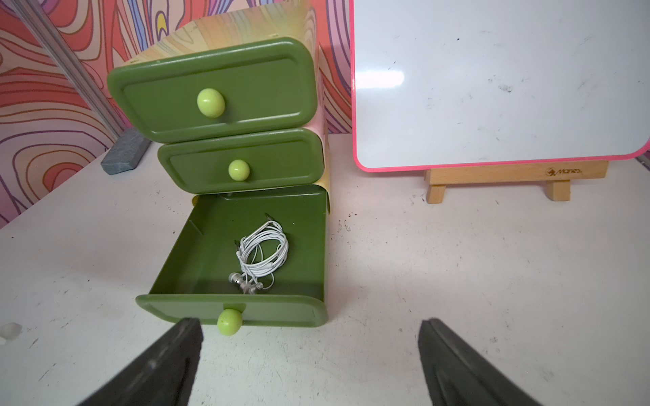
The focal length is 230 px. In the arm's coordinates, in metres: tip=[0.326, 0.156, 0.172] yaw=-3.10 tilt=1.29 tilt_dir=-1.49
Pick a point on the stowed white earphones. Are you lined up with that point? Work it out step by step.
Stowed white earphones: at (263, 251)
Spot straight below the gripper: (338, 403)
Offset right in the picture ≈ -0.095 m
Offset up in the picture ≈ 0.159 m
Picture right, in the arm's axes = (cos(yaw), sin(yaw)) = (cos(-3.10), sin(-3.10)) = (-0.999, -0.042)
Picture up, in the arm's axes = (-sin(yaw), cos(yaw)) = (0.042, -0.999)
Move = offset right × picture right + offset up × picture up = -0.095 × (-0.999, -0.042) + 0.159 × (0.042, -0.999) = (0.102, -0.155) m
Target = tip + move = (0.326, 0.156) + (0.102, -0.155) = (0.428, 0.001) m
Distance to move = √(0.102² + (-0.155)²) = 0.186 m
Lined up (within 0.02 m)? 0.186 ≥ 0.02, so no
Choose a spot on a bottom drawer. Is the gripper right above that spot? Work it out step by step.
Bottom drawer: at (211, 245)
Spot straight below the gripper: (338, 403)
Offset right in the picture ≈ -0.180 m
Offset up in the picture ≈ 0.176 m
Picture right, in the arm's axes = (cos(yaw), sin(yaw)) = (cos(-3.10), sin(-3.10)) = (-0.999, -0.042)
Picture up, in the arm's axes = (-sin(yaw), cos(yaw)) = (0.042, -0.999)
Move = offset right × picture right + offset up × picture up = -0.180 × (-0.999, -0.042) + 0.176 × (0.042, -0.999) = (0.187, -0.168) m
Target = tip + move = (0.326, 0.156) + (0.187, -0.168) = (0.513, -0.012) m
Distance to move = √(0.187² + (-0.168)²) = 0.251 m
Lined up (within 0.02 m)? 0.251 ≥ 0.02, so no
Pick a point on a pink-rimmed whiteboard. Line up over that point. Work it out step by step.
Pink-rimmed whiteboard: at (492, 88)
Spot straight below the gripper: (338, 403)
Offset right in the picture ≈ 0.220 m
Offset up in the picture ≈ 0.265 m
Picture right, in the arm's axes = (cos(yaw), sin(yaw)) = (cos(-3.10), sin(-3.10)) = (-0.999, -0.042)
Picture up, in the arm's axes = (-sin(yaw), cos(yaw)) = (0.042, -0.999)
Move = offset right × picture right + offset up × picture up = 0.220 × (-0.999, -0.042) + 0.265 × (0.042, -0.999) = (-0.209, -0.274) m
Target = tip + move = (0.326, 0.156) + (-0.209, -0.274) = (0.117, -0.118) m
Distance to move = √((-0.209)² + (-0.274)²) = 0.345 m
Lined up before moving (within 0.02 m)? 0.345 ≥ 0.02, so no
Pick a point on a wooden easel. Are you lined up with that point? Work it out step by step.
Wooden easel: at (510, 174)
Spot straight below the gripper: (338, 403)
Offset right in the picture ≈ 0.247 m
Offset up in the picture ≈ 0.213 m
Picture right, in the arm's axes = (cos(yaw), sin(yaw)) = (cos(-3.10), sin(-3.10)) = (-0.999, -0.042)
Picture up, in the arm's axes = (-sin(yaw), cos(yaw)) = (0.042, -0.999)
Move = offset right × picture right + offset up × picture up = 0.247 × (-0.999, -0.042) + 0.213 × (0.042, -0.999) = (-0.238, -0.223) m
Target = tip + move = (0.326, 0.156) + (-0.238, -0.223) = (0.088, -0.067) m
Distance to move = √((-0.238)² + (-0.223)²) = 0.326 m
Lined up (within 0.02 m)? 0.326 ≥ 0.02, so no
